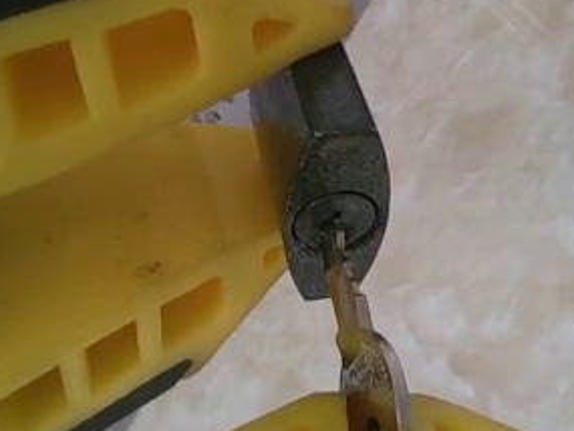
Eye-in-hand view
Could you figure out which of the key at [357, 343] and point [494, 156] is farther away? Point [494, 156]
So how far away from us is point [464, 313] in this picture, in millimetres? 365 mm
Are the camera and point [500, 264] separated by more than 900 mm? No
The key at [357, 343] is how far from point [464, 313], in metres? 0.287 m
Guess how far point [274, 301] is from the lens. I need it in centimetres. 51.1 cm
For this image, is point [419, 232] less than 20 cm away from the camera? No
